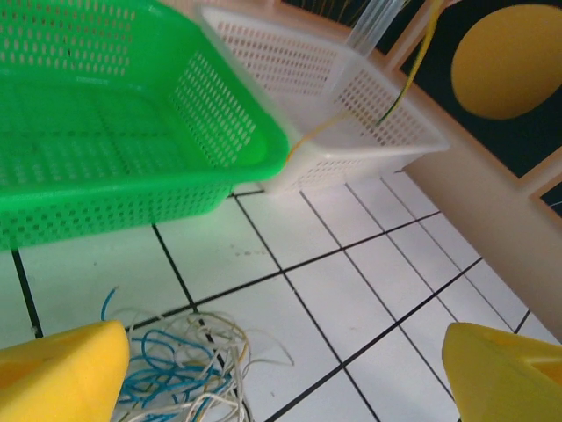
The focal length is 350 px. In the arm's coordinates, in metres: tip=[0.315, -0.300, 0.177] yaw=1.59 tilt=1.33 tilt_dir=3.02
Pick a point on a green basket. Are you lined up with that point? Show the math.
Green basket: at (132, 132)
Spot straight below the gripper: below the image
Gap right in the image ≈ -0.093 m
Gap up in the image ≈ 0.275 m
Image right, in the arm's axes = (cos(yaw), sin(yaw)) = (cos(1.59), sin(1.59)) = (-0.019, 1.000)
Image up, in the arm's axes = (-sin(yaw), cos(yaw)) = (-1.000, -0.019)
Move = gap right * image right + gap up * image up = -0.093 * (-0.019, 1.000) + 0.275 * (-1.000, -0.019) = (-0.273, -0.098) m
New position = tip + move = (0.315, -0.300) + (-0.273, -0.098) = (0.042, -0.398) m
Length of the move = sqrt((-0.273)^2 + (-0.098)^2) = 0.290 m
Lined up (within 0.02 m)? 0.290 >= 0.02, so no
